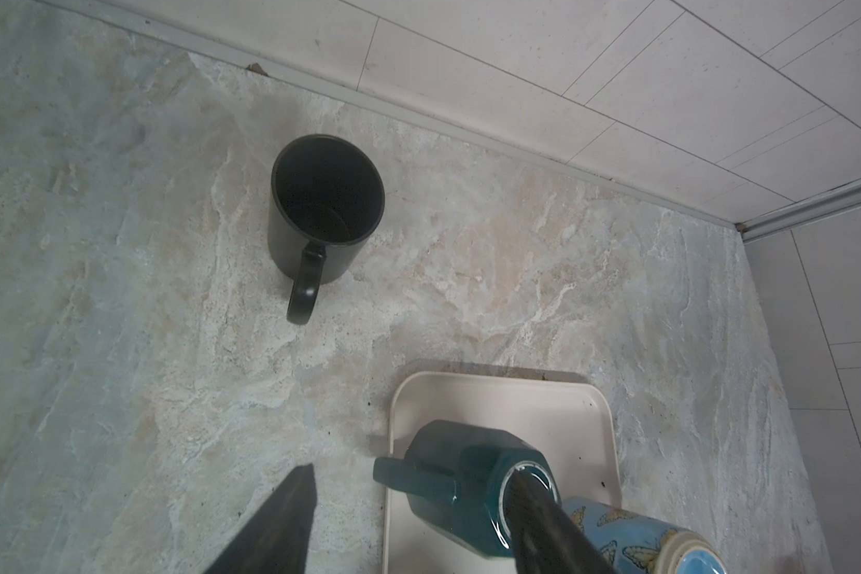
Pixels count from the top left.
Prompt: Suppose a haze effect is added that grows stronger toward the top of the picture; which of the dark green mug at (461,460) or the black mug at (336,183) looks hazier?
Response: the black mug

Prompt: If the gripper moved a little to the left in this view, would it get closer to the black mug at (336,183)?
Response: yes

